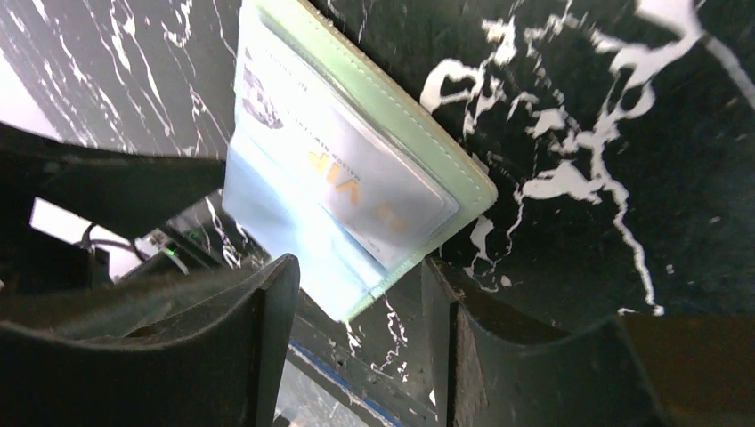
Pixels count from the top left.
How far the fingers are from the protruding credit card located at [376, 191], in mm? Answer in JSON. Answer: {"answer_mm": 32}
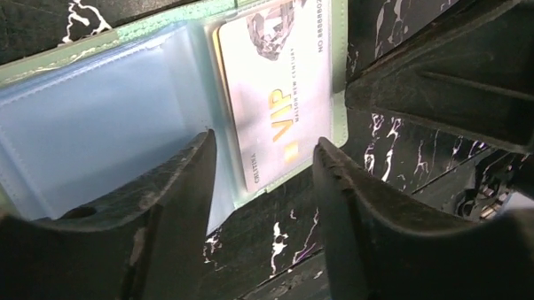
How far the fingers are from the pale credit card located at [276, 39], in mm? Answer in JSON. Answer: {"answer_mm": 43}
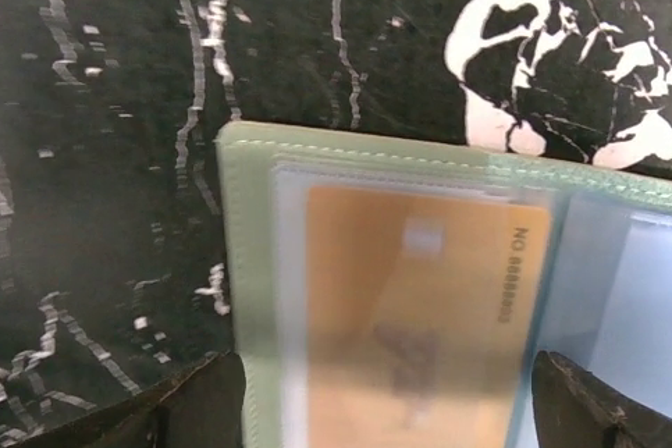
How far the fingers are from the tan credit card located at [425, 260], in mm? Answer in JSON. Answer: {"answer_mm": 28}
